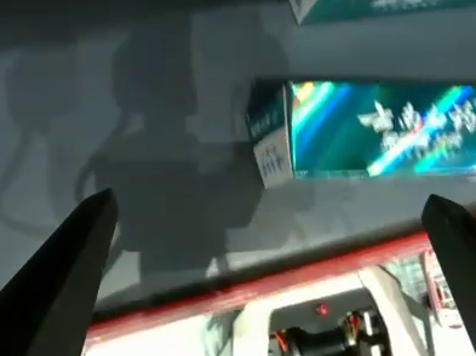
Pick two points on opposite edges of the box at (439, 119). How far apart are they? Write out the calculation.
Real size: about 4.1 cm
Endpoints: (438, 83), (441, 174)
Apparent size = sqrt((441 - 438)^2 + (174 - 83)^2) = 91 px
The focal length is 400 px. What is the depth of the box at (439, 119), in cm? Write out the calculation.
Depth = focal length * real size / apparent size = 400 * 4.1 / 91 = 18.0 cm
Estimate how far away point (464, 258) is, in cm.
10.4
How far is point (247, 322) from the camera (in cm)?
99.9
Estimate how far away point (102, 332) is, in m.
0.201
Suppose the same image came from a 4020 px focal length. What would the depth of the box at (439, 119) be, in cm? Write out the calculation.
Depth = focal length * real size / apparent size = 4020 * 4.1 / 91 = 181.1 cm
